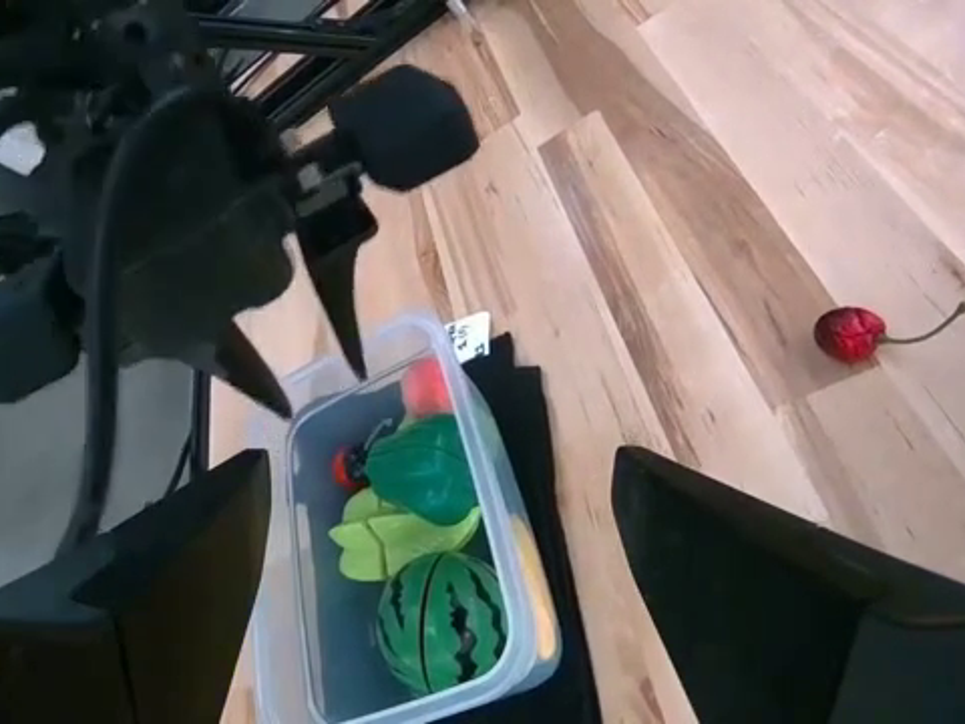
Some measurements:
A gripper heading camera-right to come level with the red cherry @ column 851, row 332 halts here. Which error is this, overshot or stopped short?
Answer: stopped short
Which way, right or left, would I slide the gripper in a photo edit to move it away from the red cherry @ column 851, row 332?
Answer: left
